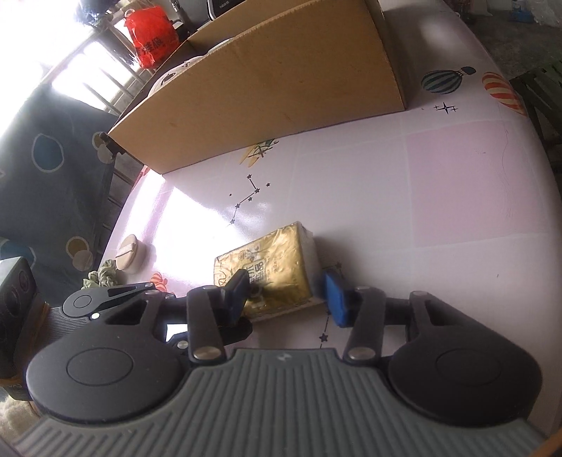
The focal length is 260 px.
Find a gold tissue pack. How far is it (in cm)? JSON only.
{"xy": [293, 284], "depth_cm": 13.9}
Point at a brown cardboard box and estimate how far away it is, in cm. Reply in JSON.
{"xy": [301, 65], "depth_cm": 18.7}
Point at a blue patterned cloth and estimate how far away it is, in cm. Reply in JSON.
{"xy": [71, 186], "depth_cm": 111.3}
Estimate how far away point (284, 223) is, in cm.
23.1
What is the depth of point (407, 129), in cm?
20.2
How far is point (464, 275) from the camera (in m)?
0.137
